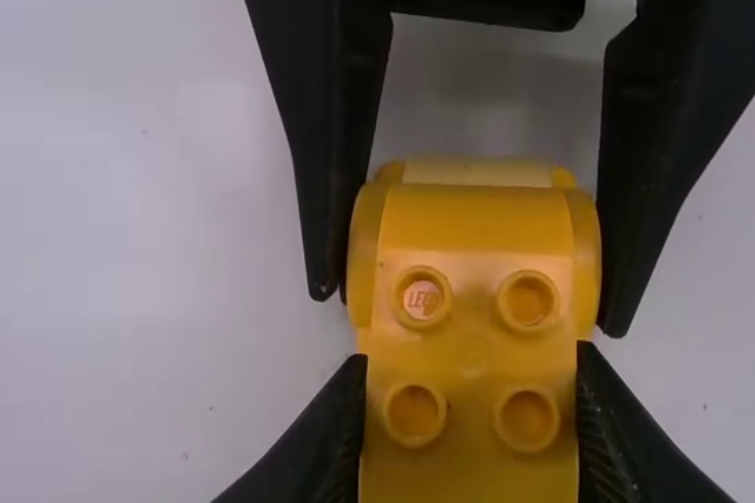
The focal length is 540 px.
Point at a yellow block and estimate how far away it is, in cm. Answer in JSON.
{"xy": [474, 263], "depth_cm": 8.7}
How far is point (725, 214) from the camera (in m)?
0.150
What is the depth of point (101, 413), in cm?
13.3
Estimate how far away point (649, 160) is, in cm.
10.1
